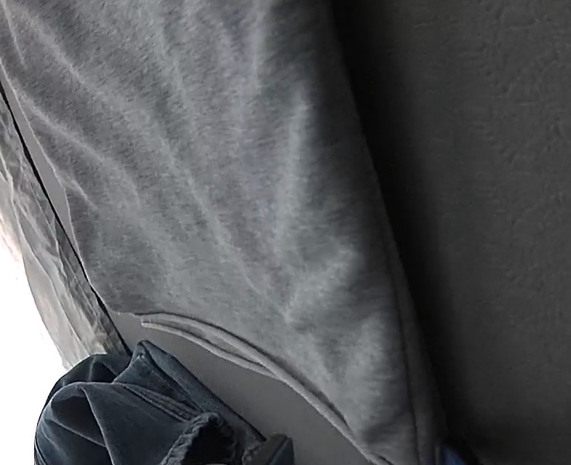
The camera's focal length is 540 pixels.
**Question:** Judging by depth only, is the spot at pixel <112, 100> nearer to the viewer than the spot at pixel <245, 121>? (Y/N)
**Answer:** N.

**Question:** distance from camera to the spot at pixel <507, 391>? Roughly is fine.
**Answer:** Maybe 5 in.

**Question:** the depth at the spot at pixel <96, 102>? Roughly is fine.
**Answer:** Roughly 8 in.

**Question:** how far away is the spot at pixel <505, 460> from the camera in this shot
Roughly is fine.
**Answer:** I'd estimate 5 in.

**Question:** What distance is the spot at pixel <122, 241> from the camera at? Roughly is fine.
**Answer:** 10 in.

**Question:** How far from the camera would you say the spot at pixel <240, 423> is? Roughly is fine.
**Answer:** Roughly 13 in from the viewpoint.

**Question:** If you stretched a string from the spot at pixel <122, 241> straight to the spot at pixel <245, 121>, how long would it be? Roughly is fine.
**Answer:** I'd say 6 in.

